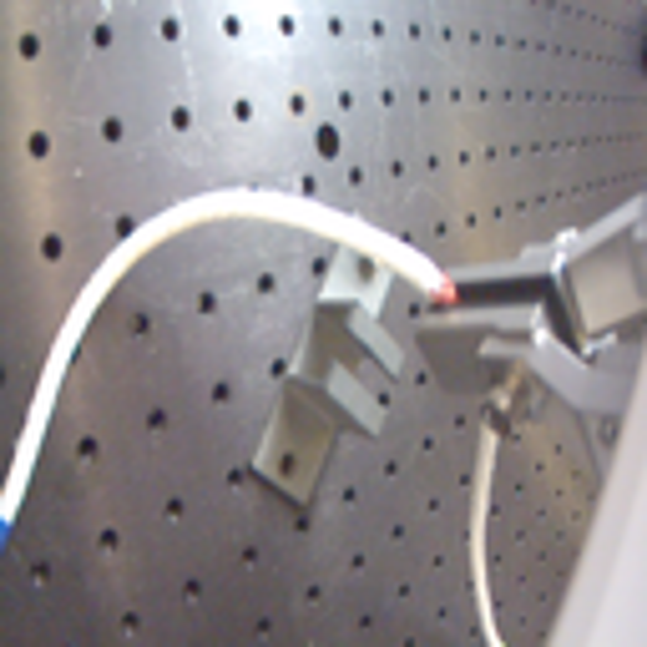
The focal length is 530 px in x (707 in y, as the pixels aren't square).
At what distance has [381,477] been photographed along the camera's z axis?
0.763ft

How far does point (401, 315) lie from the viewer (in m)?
0.238

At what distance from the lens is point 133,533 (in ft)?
0.546

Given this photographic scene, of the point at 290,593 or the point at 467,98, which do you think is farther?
the point at 467,98

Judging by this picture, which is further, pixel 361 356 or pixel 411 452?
pixel 411 452

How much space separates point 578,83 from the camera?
1.120 feet

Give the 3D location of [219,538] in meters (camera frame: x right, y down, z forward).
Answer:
(-0.040, 0.058, 0.186)

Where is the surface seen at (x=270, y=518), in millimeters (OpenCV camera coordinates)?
(-22, 55, 199)

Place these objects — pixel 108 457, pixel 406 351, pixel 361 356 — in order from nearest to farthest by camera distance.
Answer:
pixel 108 457 → pixel 361 356 → pixel 406 351

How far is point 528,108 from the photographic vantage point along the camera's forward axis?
0.299 m

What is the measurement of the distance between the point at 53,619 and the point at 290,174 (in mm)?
148

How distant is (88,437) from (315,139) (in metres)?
0.130

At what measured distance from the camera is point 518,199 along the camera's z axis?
0.291 metres

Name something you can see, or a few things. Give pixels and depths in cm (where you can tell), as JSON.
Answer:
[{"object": "cable", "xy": [229, 204]}, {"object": "fixture", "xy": [331, 376], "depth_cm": 18.0}]

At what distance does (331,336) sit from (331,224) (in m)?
0.073

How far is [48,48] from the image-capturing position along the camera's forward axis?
0.144 m

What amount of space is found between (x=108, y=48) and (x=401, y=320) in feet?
0.489

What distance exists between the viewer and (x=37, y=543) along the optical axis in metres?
0.146
